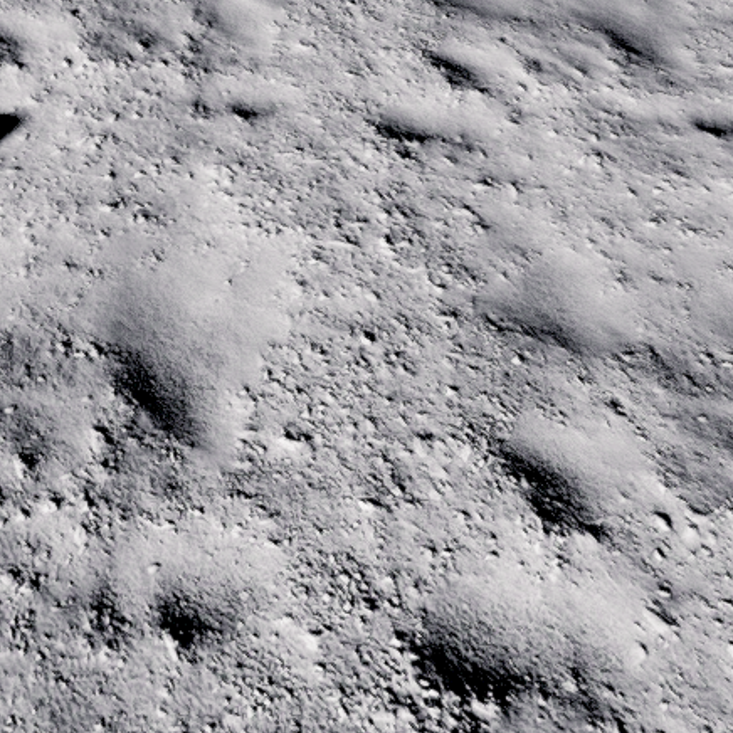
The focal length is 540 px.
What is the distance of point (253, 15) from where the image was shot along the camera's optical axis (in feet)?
18.4

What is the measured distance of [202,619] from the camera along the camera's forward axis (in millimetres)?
2499

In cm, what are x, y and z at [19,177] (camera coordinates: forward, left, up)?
(415, 268, 144)

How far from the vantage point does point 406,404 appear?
3240mm

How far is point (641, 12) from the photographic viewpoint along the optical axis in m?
6.28

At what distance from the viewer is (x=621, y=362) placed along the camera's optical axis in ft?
11.7

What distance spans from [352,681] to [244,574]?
735 mm

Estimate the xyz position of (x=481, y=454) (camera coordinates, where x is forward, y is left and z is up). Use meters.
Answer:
(3.07, -0.65, -0.52)

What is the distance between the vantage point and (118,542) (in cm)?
269

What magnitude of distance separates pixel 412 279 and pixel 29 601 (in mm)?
2970

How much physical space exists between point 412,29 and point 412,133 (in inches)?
61.8

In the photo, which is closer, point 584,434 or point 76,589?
point 76,589

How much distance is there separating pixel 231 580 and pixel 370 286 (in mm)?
2117

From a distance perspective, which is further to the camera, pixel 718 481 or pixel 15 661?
pixel 718 481

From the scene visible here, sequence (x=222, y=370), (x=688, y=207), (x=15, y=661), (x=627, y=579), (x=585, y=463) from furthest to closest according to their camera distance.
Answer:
1. (x=688, y=207)
2. (x=222, y=370)
3. (x=585, y=463)
4. (x=627, y=579)
5. (x=15, y=661)

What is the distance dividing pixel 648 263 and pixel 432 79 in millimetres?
2659

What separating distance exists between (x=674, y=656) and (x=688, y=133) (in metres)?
4.49

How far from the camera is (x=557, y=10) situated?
6190 millimetres

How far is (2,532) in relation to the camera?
2.66 meters

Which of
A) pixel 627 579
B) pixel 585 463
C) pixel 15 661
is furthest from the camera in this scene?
pixel 585 463

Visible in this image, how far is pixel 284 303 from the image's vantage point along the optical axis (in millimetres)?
3647

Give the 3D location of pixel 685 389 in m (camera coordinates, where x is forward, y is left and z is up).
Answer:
(3.47, -1.98, -0.16)
